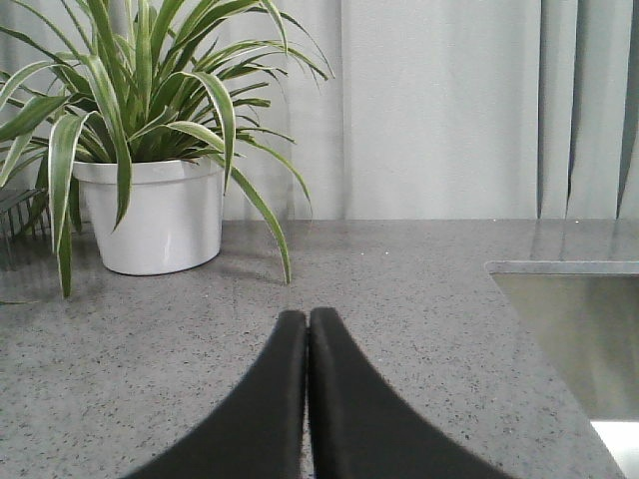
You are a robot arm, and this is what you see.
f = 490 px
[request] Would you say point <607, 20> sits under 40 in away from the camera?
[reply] yes
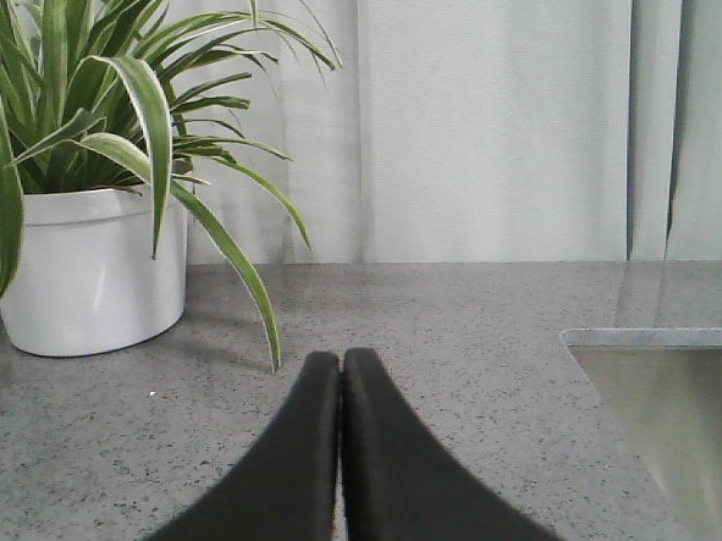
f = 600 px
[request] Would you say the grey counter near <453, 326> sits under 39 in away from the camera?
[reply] yes
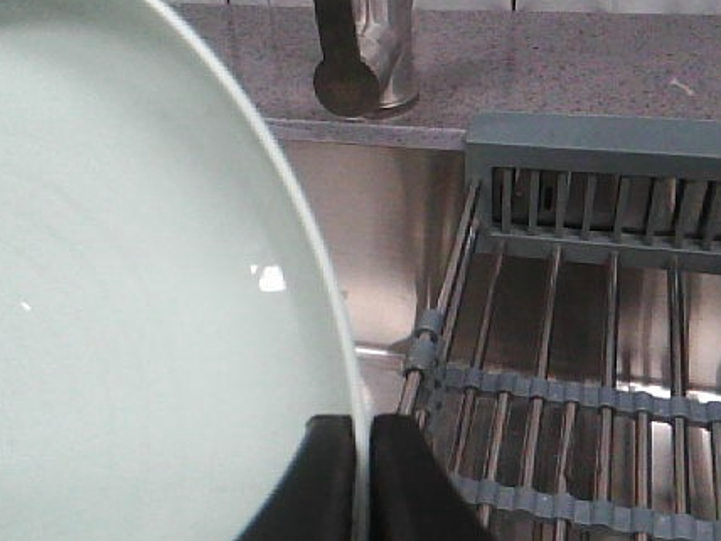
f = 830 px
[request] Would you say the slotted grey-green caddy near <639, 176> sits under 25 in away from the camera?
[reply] yes
